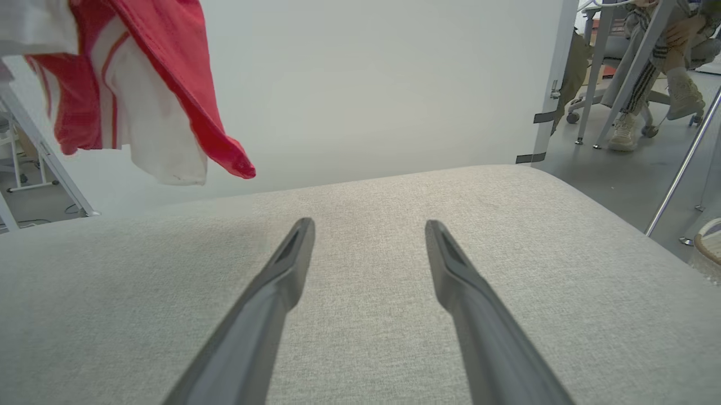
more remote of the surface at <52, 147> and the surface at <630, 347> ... surface at <52, 147>
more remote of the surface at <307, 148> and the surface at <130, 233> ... surface at <307, 148>
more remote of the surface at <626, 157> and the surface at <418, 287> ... surface at <626, 157>
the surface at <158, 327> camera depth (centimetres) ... 23.8
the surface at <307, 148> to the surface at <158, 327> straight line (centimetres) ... 47.6
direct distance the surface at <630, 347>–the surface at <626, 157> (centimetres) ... 158.1
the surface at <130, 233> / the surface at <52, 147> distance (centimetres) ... 56.4
